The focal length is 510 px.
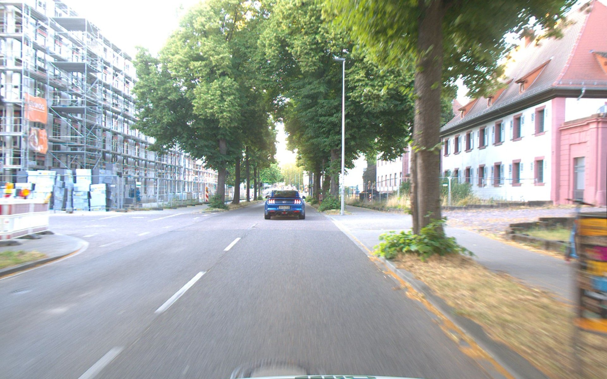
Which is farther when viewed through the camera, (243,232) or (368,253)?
(243,232)

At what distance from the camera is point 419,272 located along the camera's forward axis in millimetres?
8424

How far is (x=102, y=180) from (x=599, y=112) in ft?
100

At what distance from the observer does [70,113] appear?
128 feet

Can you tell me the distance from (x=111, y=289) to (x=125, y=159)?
5195 cm

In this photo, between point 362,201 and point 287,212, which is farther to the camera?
point 362,201

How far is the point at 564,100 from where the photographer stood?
1159 inches

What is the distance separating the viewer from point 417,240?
965 cm

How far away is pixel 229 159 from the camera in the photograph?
38.6 m

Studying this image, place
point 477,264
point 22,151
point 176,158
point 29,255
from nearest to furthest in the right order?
1. point 477,264
2. point 29,255
3. point 22,151
4. point 176,158

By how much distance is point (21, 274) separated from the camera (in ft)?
29.6

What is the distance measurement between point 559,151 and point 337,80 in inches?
549

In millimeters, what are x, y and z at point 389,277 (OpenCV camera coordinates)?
(1359, 1466, 8591)

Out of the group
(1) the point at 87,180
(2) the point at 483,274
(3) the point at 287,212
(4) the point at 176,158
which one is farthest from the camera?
(4) the point at 176,158

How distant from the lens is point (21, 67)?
35.5m

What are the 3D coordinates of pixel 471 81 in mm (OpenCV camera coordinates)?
(5141, -3165, 16080)

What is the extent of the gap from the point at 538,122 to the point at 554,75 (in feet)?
9.36

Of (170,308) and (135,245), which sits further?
(135,245)

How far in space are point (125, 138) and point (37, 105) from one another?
19871mm

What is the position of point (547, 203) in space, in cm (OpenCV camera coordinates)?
(1387, 96, 2961)

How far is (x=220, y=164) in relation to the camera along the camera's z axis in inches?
1520

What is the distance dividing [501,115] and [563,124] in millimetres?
8210

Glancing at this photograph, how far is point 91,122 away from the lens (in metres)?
43.9
